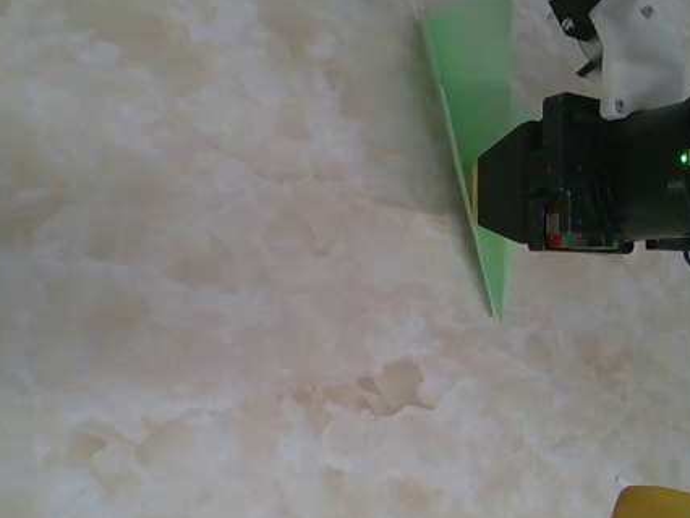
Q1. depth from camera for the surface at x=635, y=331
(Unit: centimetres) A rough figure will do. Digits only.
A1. 43

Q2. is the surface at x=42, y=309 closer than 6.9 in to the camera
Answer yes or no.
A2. No

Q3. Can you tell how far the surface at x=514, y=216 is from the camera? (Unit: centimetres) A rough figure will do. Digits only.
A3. 32

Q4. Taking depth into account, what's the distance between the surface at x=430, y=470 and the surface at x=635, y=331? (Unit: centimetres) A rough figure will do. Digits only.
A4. 20

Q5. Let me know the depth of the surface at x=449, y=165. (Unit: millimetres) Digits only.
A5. 400

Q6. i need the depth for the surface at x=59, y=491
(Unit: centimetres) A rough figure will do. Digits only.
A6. 22

